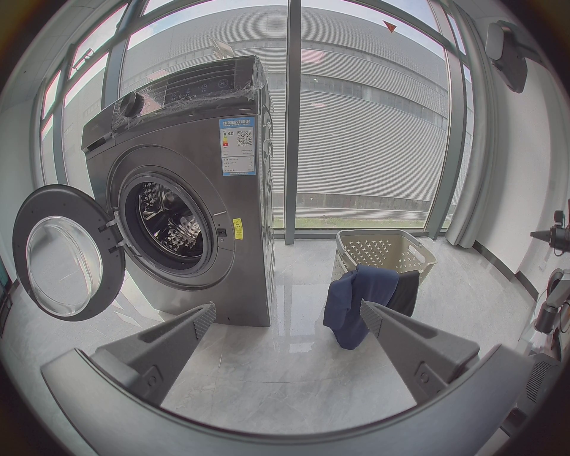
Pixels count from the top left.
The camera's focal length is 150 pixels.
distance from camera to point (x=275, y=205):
1.14 m
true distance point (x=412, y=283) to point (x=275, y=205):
0.95 m
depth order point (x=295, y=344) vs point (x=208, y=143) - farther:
Point (x=295, y=344)
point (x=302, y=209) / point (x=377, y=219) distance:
0.70 m
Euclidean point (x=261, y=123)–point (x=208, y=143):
0.11 m
